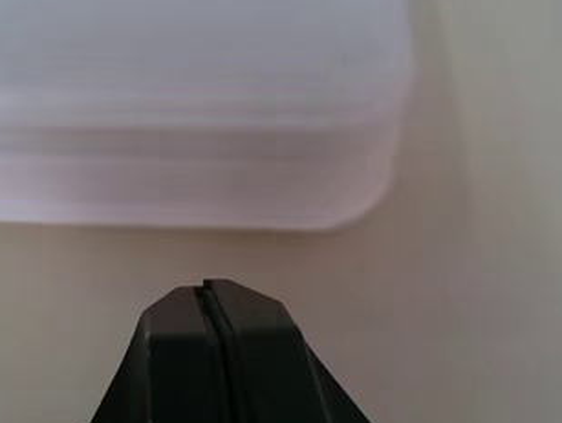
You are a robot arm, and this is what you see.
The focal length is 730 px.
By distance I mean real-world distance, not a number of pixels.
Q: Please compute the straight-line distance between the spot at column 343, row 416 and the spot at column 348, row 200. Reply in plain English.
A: Taking depth into account, the spot at column 343, row 416 and the spot at column 348, row 200 are 0.05 m apart.
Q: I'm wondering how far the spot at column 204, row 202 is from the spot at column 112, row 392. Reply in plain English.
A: The distance separating the spot at column 112, row 392 and the spot at column 204, row 202 is roughly 0.05 m.
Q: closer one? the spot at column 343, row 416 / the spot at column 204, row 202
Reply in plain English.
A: Comparing how far the spot at column 343, row 416 and the spot at column 204, row 202 are from the camera, the nearer is the spot at column 343, row 416.
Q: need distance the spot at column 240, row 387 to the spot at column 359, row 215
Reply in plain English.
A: Measured point to point, the spot at column 240, row 387 and the spot at column 359, row 215 are 0.06 m apart.
